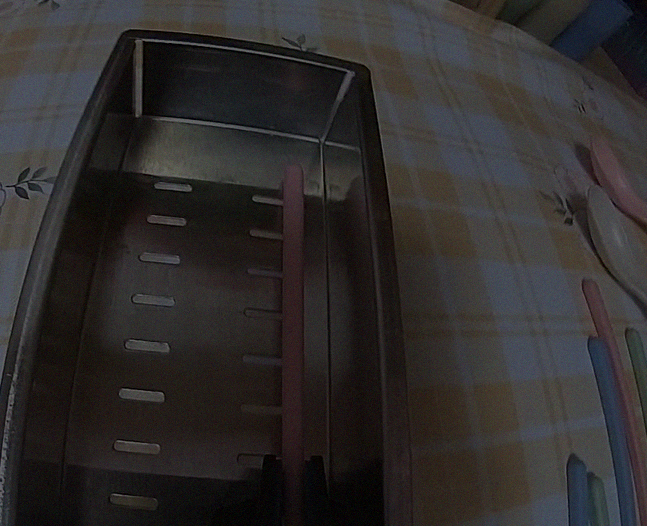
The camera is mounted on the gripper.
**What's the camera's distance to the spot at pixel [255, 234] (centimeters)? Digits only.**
16.7

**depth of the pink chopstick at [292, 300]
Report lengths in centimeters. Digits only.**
15.7

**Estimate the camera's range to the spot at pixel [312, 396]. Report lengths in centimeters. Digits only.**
14.2

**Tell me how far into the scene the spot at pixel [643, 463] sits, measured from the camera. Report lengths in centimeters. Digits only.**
17.2

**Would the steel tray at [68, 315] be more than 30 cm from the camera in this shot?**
No.

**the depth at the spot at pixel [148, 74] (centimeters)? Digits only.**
16.4

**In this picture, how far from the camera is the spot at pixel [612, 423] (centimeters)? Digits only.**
17.7

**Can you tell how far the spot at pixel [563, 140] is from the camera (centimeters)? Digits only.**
28.5

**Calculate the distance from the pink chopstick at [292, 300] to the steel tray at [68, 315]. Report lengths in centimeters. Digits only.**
7.3

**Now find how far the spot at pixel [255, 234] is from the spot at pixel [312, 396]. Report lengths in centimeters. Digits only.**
6.2

